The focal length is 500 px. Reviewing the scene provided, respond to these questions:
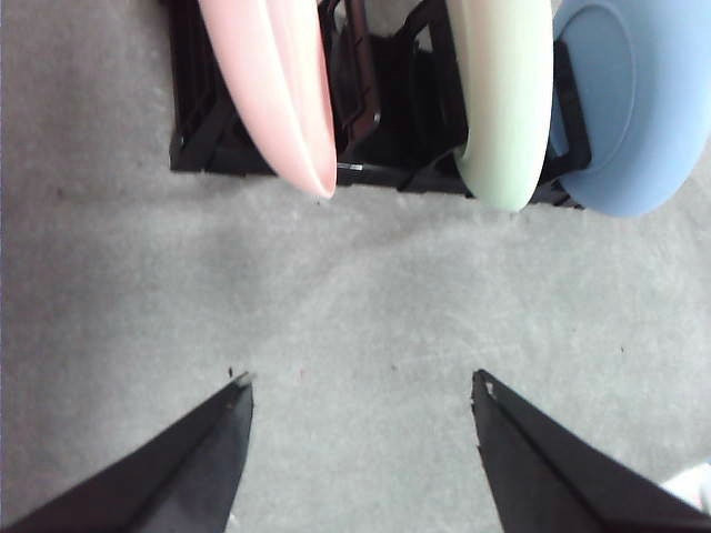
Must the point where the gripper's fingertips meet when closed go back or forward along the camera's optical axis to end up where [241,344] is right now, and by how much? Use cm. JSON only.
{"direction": "forward", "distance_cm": 15.9}

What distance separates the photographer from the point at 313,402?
0.979ft

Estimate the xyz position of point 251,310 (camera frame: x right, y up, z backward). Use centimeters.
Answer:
(-6.5, -2.5, -29.0)

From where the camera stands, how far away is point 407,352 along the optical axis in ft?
1.128

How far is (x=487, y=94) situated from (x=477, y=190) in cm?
7.7

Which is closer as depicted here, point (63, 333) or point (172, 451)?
point (172, 451)

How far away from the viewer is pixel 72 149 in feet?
0.840

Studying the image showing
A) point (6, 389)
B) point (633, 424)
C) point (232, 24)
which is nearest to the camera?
point (232, 24)

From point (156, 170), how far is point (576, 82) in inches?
12.31

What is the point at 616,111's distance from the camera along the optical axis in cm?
35.2

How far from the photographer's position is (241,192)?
30.2 centimetres

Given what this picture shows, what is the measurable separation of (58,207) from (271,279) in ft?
0.374

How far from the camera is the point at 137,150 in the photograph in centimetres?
27.4

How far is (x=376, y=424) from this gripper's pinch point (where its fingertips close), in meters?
0.207

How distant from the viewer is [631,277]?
530 mm

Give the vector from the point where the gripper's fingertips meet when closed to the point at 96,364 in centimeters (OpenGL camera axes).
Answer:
(-12.8, -1.7, -11.8)

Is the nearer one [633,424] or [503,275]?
[503,275]

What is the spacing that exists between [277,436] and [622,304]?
386mm

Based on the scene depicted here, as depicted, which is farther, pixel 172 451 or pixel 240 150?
pixel 240 150

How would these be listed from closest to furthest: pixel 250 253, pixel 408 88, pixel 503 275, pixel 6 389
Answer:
pixel 6 389 < pixel 250 253 < pixel 408 88 < pixel 503 275

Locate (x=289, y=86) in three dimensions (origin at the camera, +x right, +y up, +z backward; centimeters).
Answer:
(-2.7, 6.5, -18.1)

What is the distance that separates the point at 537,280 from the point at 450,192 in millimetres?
116

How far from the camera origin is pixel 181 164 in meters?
0.277

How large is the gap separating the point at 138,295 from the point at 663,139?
1.059ft

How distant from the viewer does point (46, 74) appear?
0.841ft

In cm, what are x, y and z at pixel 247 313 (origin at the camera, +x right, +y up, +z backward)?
(-6.7, -2.7, -28.7)

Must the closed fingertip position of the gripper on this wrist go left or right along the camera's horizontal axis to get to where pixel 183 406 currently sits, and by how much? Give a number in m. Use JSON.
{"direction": "left", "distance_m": 0.093}
